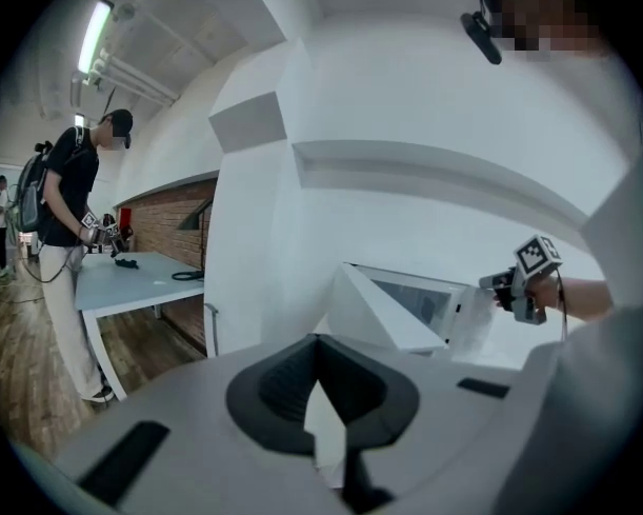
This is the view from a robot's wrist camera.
The point at (177, 251) is how far from the camera in m? Leave out the unit. 1.113
What distance is the point at (334, 154) from the camera at in m? Leave out the unit. 0.652
I'm wondering how far the point at (177, 251) is from the point at (250, 199). Use m. Leave out the unit. 1.103
Can you see whether the point at (177, 280) or the point at (414, 172) is farther from the camera? point at (177, 280)
Would you say the point at (233, 241) sits under 1 metre away from the camera? yep
